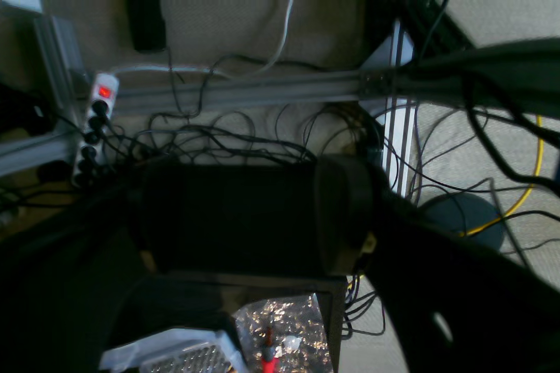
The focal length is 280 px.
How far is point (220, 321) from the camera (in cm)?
33.1
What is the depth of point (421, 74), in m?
0.425
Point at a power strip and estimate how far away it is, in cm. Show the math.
Position in the image: (91, 163)
Opposite edges: (87, 187), (107, 74)
Apparent span = sqrt((107 - 87)^2 + (187 - 74)^2) = 115 px
True span ≈ 28.9 cm
Depth = focal length * true span / apparent span = 280 * 28.9 / 115 = 70.4 cm
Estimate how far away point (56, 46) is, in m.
0.693
